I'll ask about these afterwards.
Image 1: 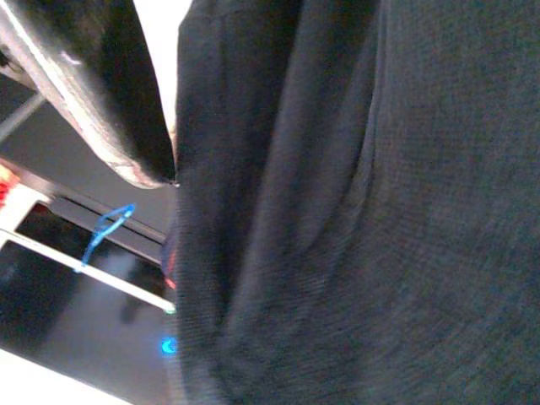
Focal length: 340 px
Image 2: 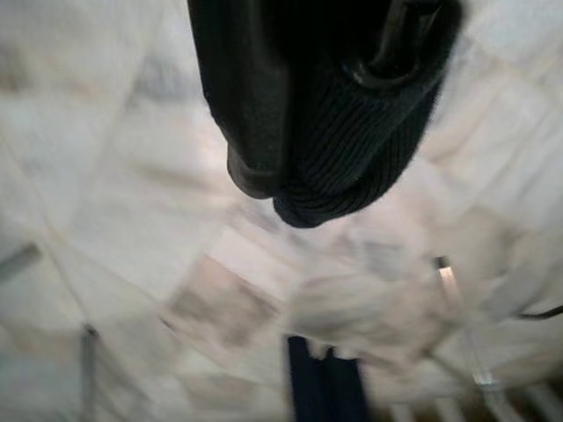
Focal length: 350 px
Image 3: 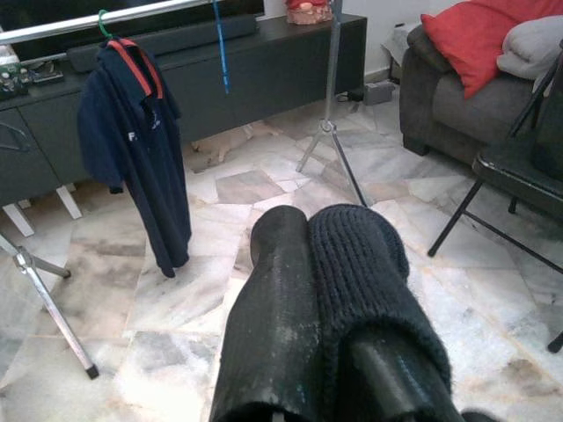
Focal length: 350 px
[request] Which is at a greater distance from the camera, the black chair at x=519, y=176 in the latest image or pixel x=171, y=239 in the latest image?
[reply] pixel x=171, y=239 in the latest image
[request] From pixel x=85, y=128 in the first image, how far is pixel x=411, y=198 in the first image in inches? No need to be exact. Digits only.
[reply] 3
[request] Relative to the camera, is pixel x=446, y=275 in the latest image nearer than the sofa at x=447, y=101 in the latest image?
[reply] Yes
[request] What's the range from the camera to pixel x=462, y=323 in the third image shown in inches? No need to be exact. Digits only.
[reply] 39
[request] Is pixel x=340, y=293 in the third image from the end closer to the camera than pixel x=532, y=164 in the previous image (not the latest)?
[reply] Yes
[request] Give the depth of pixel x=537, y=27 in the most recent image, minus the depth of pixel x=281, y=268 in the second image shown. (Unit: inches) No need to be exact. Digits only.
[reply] 7
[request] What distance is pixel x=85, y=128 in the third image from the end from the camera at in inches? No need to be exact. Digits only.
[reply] 3
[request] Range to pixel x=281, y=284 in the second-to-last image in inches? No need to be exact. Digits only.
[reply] 39
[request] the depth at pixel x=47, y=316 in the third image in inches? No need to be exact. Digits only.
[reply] 43
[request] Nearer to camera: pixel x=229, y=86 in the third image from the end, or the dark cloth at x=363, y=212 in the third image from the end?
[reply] dark cloth at x=363, y=212 in the third image from the end
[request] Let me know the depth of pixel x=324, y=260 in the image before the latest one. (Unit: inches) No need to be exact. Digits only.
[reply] 37
